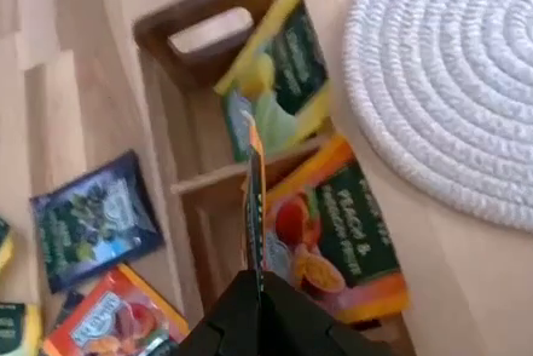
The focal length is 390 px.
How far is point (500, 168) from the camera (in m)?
0.17
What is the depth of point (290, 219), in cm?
16.3
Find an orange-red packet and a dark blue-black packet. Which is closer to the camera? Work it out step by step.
Orange-red packet: pixel (329, 242), depth ≈ 14.7 cm
Dark blue-black packet: pixel (94, 223), depth ≈ 23.3 cm
Depths: 14.7 < 23.3
Closer: orange-red packet
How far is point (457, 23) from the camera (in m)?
0.20
